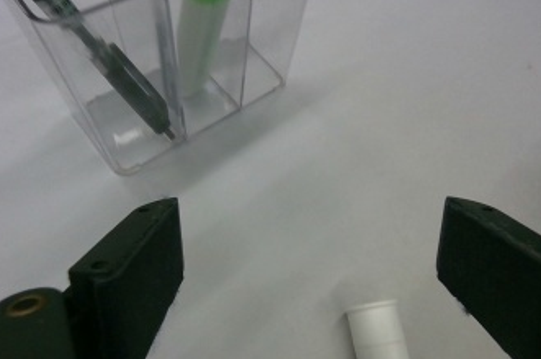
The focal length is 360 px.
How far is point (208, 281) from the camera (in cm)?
18.1
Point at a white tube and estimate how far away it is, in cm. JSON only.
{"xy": [373, 319], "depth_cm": 16.2}
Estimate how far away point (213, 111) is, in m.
0.21
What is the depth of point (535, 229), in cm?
22.7
